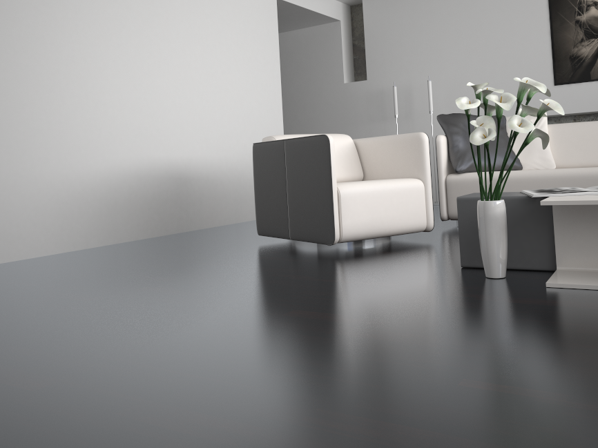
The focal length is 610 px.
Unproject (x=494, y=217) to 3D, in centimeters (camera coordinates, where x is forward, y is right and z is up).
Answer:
(245, 77, 3)

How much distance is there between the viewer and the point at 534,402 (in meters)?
1.27

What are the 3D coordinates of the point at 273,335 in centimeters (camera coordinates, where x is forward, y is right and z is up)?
(183, -8, -32)

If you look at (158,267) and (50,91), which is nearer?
(158,267)

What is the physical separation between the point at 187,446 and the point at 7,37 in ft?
11.0

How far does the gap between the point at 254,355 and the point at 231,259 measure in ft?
5.70

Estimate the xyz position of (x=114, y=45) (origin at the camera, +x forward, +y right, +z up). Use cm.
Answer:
(435, -136, 131)

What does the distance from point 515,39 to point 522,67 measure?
32cm

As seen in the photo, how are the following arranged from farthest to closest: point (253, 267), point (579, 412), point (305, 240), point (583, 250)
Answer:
point (305, 240) > point (253, 267) > point (583, 250) > point (579, 412)

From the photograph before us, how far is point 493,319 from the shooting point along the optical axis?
1.89 metres

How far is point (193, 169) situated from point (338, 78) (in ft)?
9.82

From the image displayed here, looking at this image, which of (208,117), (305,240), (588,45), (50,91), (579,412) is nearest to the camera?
(579,412)

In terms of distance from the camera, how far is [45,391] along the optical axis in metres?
1.46

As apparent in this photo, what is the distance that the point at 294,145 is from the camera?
3572 mm

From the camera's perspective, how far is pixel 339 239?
339 centimetres

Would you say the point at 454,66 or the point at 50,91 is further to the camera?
the point at 454,66

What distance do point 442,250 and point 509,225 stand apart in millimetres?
688

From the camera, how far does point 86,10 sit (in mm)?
4124

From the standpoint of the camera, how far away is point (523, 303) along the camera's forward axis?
2.07 meters

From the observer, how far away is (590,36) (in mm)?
5857

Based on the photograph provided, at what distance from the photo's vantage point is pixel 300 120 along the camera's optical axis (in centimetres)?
775

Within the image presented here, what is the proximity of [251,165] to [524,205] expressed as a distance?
3.51 meters

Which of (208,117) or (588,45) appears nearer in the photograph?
(208,117)
